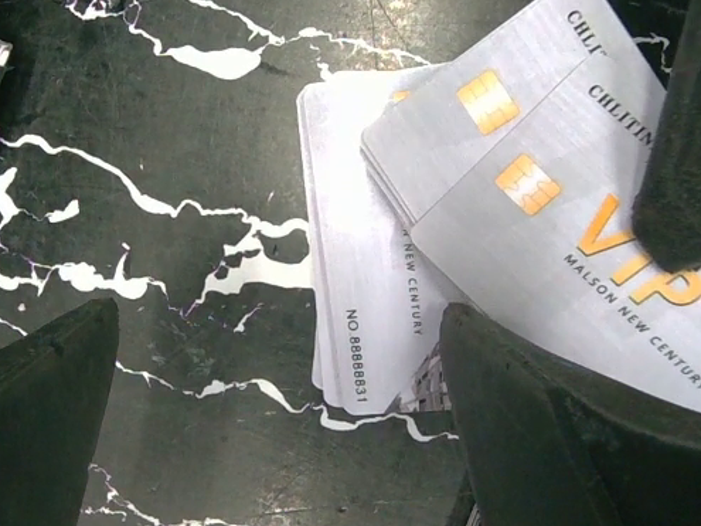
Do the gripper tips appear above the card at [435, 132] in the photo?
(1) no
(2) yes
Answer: 1
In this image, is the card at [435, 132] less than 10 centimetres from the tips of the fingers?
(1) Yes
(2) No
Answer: 1
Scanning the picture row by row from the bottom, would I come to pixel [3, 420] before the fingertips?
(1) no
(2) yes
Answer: 2
